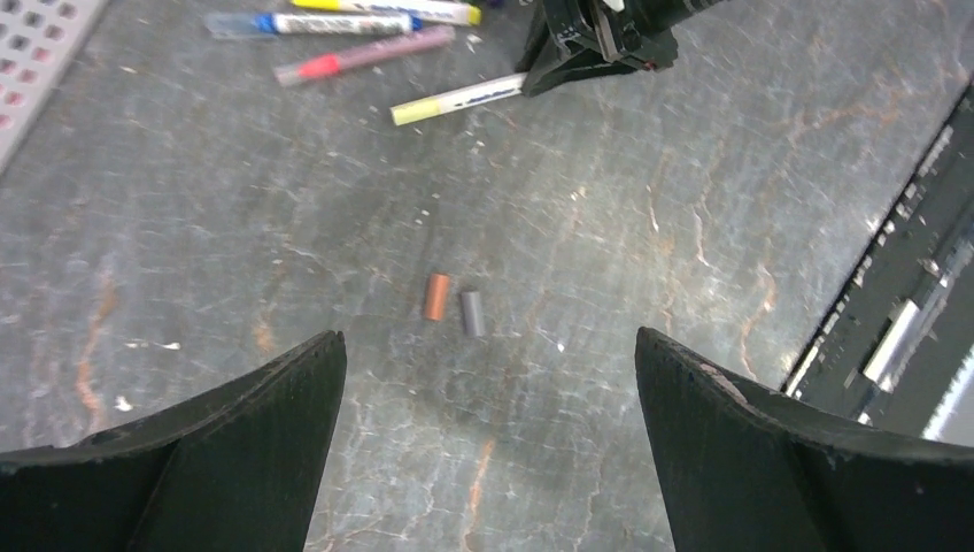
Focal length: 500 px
1. fingertips—the black base rail seen at column 907, row 322 distance?
Options: 399 millimetres | 806 millimetres
399 millimetres
